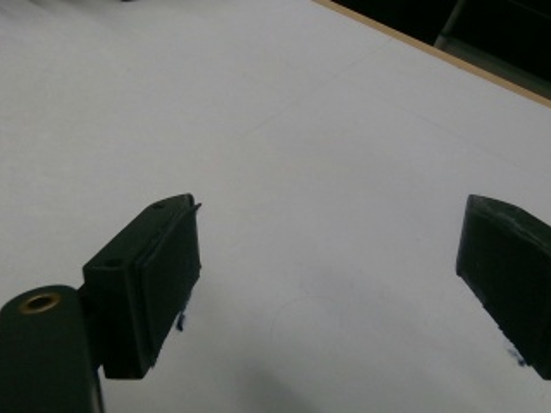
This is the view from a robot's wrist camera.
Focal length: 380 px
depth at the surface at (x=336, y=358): 148 mm.
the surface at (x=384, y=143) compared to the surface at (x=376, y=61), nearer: The surface at (x=384, y=143).
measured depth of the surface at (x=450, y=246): 208 mm.
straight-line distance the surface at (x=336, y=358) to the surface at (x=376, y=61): 314 mm.
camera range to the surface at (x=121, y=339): 69 mm.
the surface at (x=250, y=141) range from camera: 233 mm.
